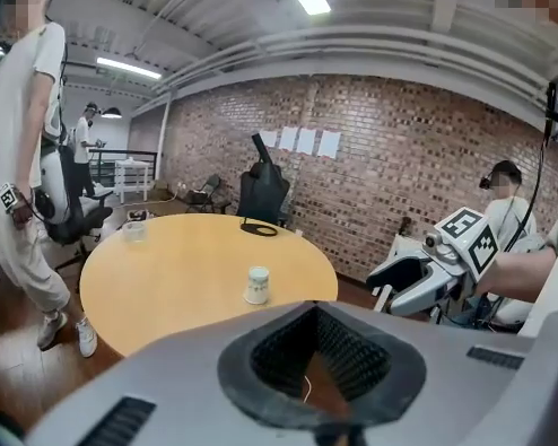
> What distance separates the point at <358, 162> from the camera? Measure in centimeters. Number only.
160.4
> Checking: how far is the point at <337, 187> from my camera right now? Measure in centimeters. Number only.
178.7
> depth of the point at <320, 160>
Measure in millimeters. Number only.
1848
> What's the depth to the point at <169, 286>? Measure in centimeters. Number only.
46.2
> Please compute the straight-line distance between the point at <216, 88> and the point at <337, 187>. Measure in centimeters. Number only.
285.7
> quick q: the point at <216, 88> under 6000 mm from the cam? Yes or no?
yes
